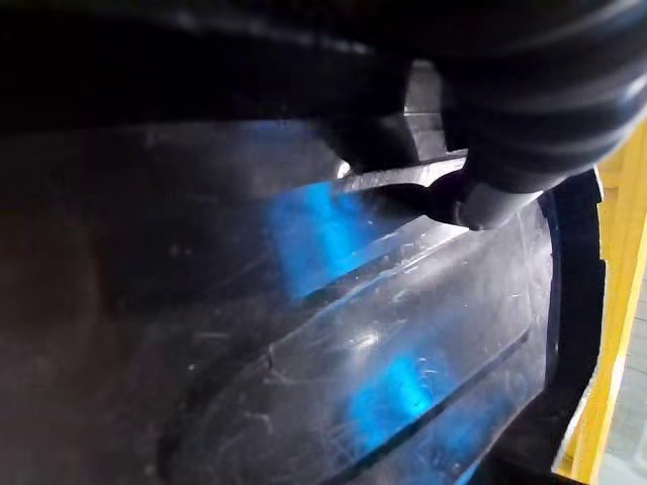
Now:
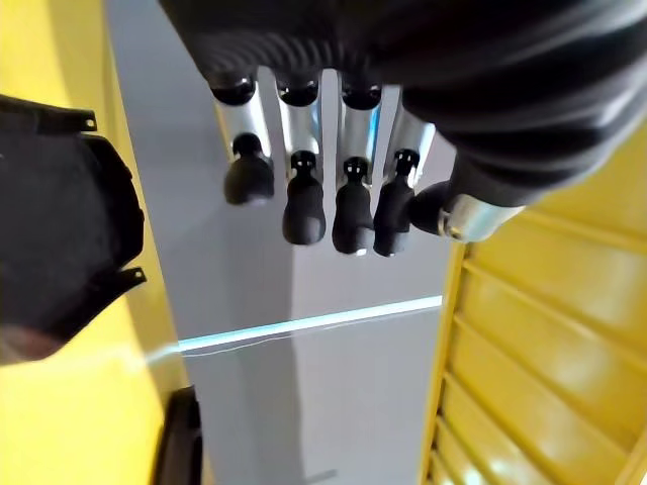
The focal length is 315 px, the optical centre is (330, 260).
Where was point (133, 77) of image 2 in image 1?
out of view
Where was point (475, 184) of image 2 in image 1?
on the gripper
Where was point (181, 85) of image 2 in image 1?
out of view
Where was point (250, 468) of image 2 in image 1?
out of view
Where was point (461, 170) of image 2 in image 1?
on the gripper
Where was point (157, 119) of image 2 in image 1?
out of view
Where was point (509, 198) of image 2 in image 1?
on the gripper
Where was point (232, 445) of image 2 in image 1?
out of view
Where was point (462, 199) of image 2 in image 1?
on the gripper
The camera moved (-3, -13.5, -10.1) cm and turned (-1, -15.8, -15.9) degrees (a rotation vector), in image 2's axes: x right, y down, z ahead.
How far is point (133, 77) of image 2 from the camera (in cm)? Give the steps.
Same point in image 1: out of view, so can't triangulate
Depth ≈ 68.7 cm
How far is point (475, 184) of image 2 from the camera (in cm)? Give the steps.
Same point in image 1: it moves with the camera, so can't triangulate
Depth ≈ 6.8 cm
